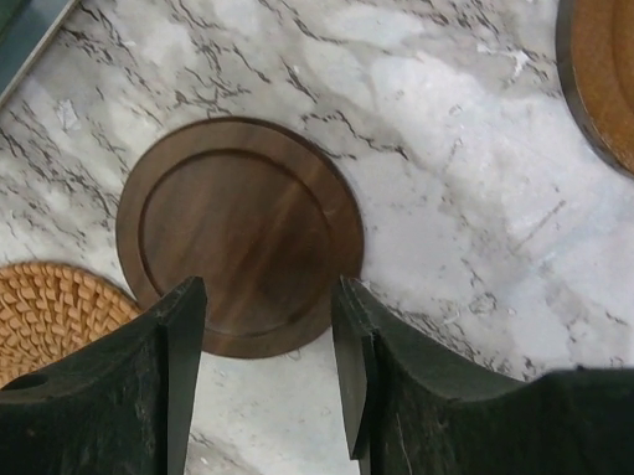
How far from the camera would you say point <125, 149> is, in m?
0.170 m
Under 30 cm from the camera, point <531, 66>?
yep
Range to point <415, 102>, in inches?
6.2 in
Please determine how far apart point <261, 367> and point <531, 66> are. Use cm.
14.2 cm
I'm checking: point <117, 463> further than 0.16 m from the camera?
nope
